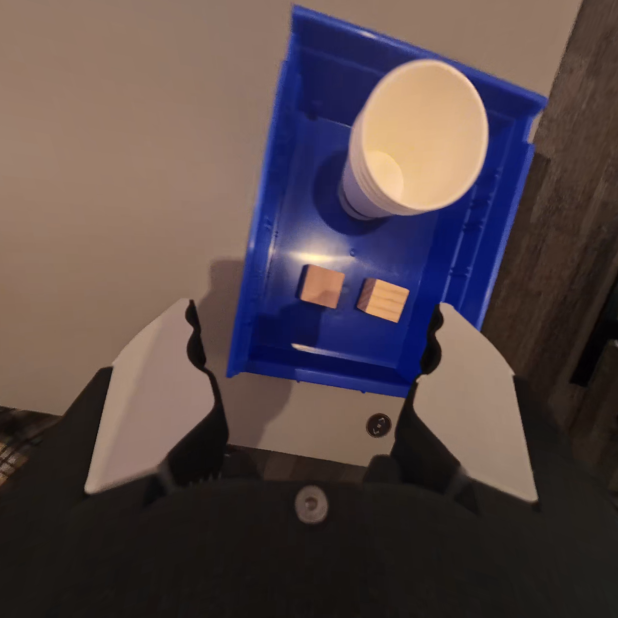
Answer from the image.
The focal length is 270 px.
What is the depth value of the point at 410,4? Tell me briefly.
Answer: About 29.6 cm from the camera.
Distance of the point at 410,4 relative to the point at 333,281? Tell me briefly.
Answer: roughly 30.4 cm
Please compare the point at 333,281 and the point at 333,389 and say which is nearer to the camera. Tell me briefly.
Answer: the point at 333,281
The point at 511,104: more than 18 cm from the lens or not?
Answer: Yes.
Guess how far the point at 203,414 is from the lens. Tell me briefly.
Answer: 6.9 cm or so.
